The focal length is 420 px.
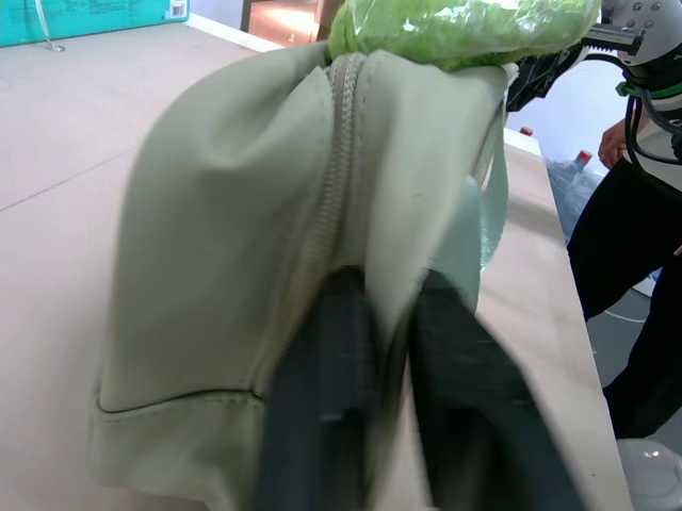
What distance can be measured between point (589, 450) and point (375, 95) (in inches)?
9.47

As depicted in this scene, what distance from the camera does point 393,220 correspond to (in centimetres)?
8.1

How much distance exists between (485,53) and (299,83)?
5.4 centimetres

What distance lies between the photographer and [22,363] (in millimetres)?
183

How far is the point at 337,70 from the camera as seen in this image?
0.094m

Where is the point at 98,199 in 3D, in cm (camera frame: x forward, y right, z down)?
(28.2, -16.5, -3.8)

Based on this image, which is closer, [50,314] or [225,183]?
[225,183]

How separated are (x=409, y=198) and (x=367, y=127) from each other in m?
0.019

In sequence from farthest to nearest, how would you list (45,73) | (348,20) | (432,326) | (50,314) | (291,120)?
(45,73) > (50,314) > (348,20) > (291,120) > (432,326)

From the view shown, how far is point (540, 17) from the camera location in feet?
0.357

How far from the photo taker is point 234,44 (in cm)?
66.9

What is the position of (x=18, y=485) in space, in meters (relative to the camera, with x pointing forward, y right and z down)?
(0.146, -0.114, 0.081)

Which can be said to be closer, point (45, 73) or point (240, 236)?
point (240, 236)

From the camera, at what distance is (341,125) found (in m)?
0.088

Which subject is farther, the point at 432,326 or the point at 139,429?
the point at 139,429

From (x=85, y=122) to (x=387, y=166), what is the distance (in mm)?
365

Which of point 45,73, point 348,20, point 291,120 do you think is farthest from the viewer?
point 45,73

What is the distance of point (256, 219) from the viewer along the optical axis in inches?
3.40

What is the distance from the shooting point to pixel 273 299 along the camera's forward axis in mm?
96

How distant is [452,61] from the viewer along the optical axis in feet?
0.369

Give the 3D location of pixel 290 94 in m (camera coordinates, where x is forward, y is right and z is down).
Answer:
(0.095, -0.012, -0.037)

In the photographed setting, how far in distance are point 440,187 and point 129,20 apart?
25.66 inches

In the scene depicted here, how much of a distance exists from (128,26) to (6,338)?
0.536 m
